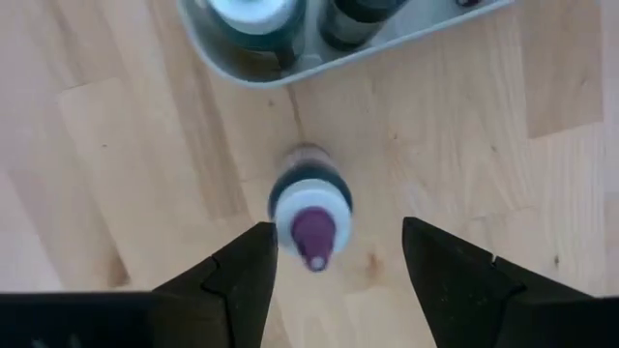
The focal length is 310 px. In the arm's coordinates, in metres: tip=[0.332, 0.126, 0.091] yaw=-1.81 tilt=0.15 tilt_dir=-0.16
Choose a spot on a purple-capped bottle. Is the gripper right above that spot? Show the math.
Purple-capped bottle: pixel (310, 198)
Going straight down, the gripper lands at: (341, 228)
Error right in the image ≈ -0.011 m
Error up in the image ≈ 0.010 m
Image right, in the arm's axes = (cos(yaw), sin(yaw)) = (cos(-1.81), sin(-1.81)) = (-0.237, -0.972)
Image up, in the arm's axes = (-sin(yaw), cos(yaw)) = (0.972, -0.237)
Move = error right × image right + error up × image up = -0.011 × (-0.237, -0.972) + 0.010 × (0.972, -0.237) = (0.012, 0.008) m
Target = tip + move = (0.332, 0.126) + (0.012, 0.008) = (0.344, 0.134) m
Length of the move = √(0.012² + 0.008²) = 0.014 m
Lined up (within 0.02 m)? 0.014 < 0.02, so yes
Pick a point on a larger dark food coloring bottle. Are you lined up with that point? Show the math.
Larger dark food coloring bottle: pixel (250, 14)
Going straight down, the gripper lands at: (341, 228)
Error right in the image ≈ -0.029 m
Error up in the image ≈ 0.068 m
Image right, in the arm's axes = (cos(yaw), sin(yaw)) = (cos(-1.81), sin(-1.81)) = (-0.237, -0.972)
Image up, in the arm's axes = (-sin(yaw), cos(yaw)) = (0.972, -0.237)
Move = error right × image right + error up × image up = -0.029 × (-0.237, -0.972) + 0.068 × (0.972, -0.237) = (0.073, 0.012) m
Target = tip + move = (0.332, 0.126) + (0.073, 0.012) = (0.405, 0.138) m
Length of the move = √(0.073² + 0.012²) = 0.074 m
Lined up (within 0.02 m)? 0.074 ≥ 0.02, so no
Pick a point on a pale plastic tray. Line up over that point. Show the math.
Pale plastic tray: pixel (427, 15)
Going straight down, the gripper lands at: (341, 228)
Error right in the image ≈ 0.056 m
Error up in the image ≈ 0.094 m
Image right, in the arm's axes = (cos(yaw), sin(yaw)) = (cos(-1.81), sin(-1.81)) = (-0.237, -0.972)
Image up, in the arm's axes = (-sin(yaw), cos(yaw)) = (0.972, -0.237)
Move = error right × image right + error up × image up = 0.056 × (-0.237, -0.972) + 0.094 × (0.972, -0.237) = (0.078, -0.077) m
Target = tip + move = (0.332, 0.126) + (0.078, -0.077) = (0.410, 0.049) m
Length of the move = √(0.078² + (-0.077)²) = 0.110 m
Lined up already (within 0.02 m)? 0.110 ≥ 0.02, so no
